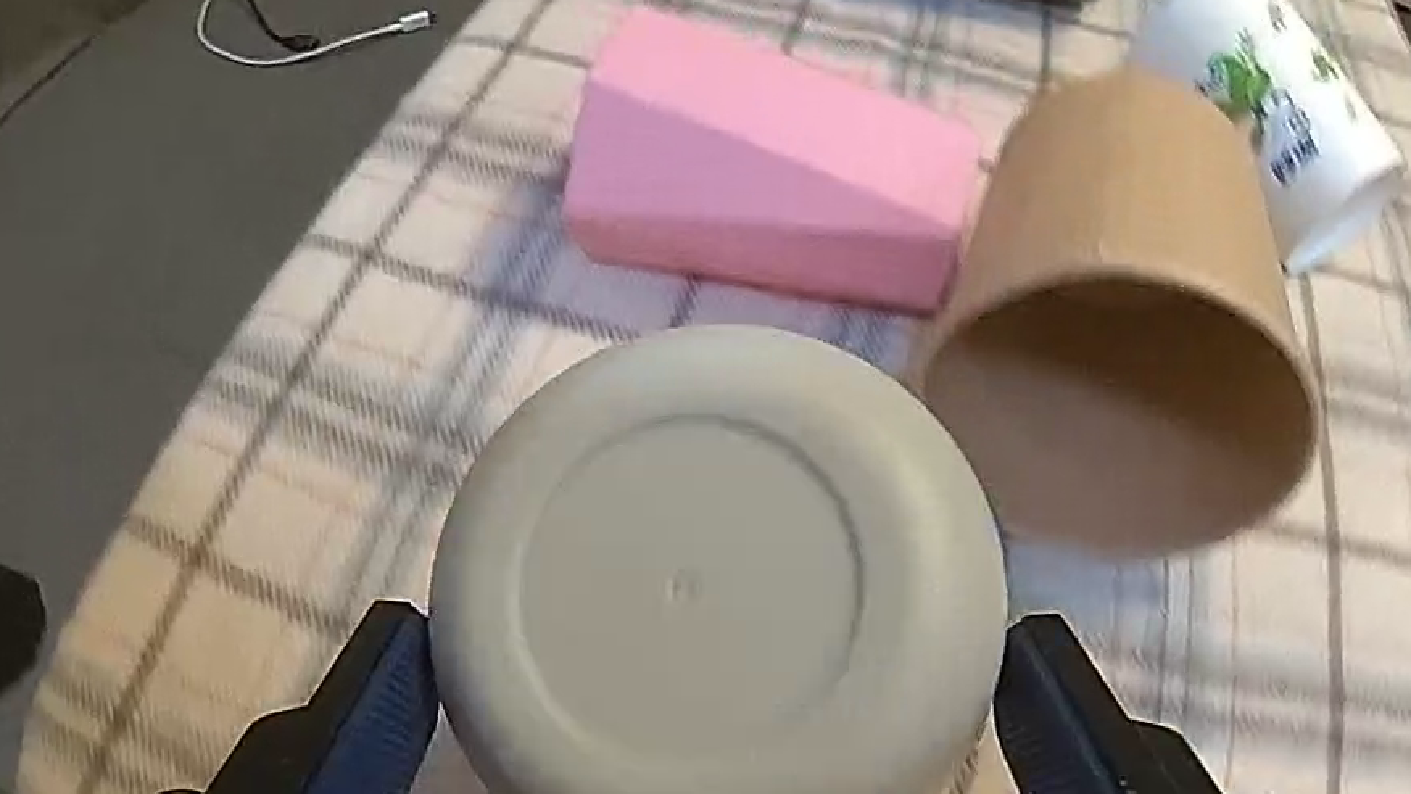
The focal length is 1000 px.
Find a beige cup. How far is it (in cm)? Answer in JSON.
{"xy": [722, 619], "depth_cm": 10.5}
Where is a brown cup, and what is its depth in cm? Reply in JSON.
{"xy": [1125, 329], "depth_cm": 25.7}
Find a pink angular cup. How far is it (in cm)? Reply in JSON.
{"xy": [770, 176], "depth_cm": 23.0}
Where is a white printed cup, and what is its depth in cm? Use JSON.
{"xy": [1286, 103], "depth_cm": 24.9}
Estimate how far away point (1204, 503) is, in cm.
20.9
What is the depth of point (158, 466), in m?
0.230
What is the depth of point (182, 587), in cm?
21.0
